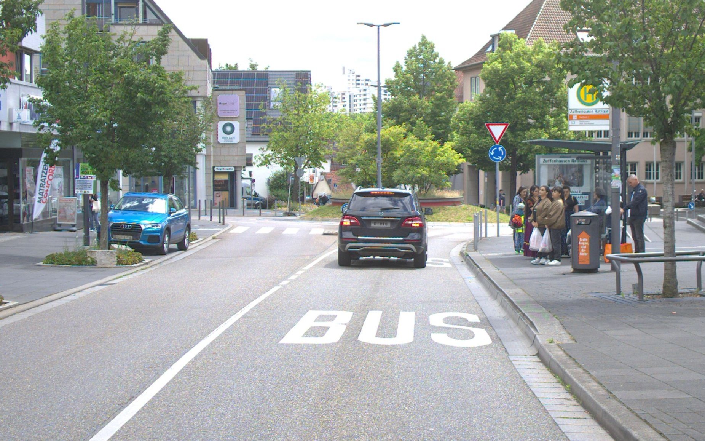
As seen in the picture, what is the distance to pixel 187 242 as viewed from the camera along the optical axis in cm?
3549

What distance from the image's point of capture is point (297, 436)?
848cm

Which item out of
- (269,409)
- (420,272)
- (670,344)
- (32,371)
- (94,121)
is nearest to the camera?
(269,409)

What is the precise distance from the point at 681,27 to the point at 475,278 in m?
10.0

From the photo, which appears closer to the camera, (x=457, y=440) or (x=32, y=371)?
(x=457, y=440)

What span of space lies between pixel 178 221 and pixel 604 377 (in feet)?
81.7

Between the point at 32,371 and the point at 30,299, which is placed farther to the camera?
the point at 30,299

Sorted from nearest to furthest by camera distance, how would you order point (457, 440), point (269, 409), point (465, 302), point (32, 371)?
1. point (457, 440)
2. point (269, 409)
3. point (32, 371)
4. point (465, 302)

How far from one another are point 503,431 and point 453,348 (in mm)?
4909

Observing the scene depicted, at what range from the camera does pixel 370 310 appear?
1823 centimetres

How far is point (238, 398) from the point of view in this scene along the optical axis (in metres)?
10.1

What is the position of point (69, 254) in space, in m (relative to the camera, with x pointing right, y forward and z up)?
(-7.18, 33.12, -0.85)

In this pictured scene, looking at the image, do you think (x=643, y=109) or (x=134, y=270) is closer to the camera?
(x=643, y=109)

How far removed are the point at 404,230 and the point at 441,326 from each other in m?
11.4

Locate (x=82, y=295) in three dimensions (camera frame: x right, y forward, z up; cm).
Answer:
(-446, 2151, -122)

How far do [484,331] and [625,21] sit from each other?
5.19m

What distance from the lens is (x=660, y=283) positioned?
20481 mm

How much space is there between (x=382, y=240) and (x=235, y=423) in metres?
18.5

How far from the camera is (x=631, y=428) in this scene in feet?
27.1

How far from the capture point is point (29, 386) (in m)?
10.9

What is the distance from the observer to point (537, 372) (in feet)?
39.4

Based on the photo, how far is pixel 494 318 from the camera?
17.2m

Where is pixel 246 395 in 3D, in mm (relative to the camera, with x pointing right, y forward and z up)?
(-829, 10239, -1359)
